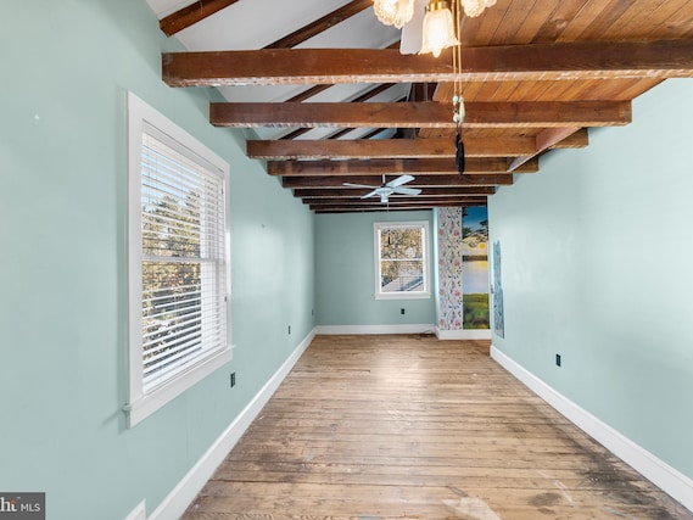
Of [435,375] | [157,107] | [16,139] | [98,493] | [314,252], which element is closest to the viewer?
[16,139]

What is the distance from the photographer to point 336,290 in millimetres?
6781

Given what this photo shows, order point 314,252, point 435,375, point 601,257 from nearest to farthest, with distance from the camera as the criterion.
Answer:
point 601,257, point 435,375, point 314,252

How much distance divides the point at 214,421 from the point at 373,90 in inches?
136

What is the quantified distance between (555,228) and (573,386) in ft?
4.96

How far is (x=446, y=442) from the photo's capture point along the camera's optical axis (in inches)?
102

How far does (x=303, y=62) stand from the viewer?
173cm

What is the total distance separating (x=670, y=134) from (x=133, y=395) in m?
3.39

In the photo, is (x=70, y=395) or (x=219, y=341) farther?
(x=219, y=341)

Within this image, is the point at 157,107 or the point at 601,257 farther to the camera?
the point at 601,257

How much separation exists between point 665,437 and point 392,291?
485cm

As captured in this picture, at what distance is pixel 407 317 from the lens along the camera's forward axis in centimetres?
665

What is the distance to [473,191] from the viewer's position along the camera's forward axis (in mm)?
4801

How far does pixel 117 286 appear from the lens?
4.69 ft

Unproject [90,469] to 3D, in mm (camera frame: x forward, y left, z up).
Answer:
(1270, 1011, -829)

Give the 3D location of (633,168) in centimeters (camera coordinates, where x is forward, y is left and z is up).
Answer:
(225, -207, 66)

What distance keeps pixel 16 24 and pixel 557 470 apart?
3.62m

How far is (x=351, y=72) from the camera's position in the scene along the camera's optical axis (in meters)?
1.72

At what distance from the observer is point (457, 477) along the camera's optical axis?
2.16m

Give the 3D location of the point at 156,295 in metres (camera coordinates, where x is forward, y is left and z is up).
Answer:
(1.69, 1.00, -0.19)

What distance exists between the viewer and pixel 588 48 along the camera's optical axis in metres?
1.66

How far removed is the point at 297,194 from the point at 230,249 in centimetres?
240

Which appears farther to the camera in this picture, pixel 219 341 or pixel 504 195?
pixel 504 195
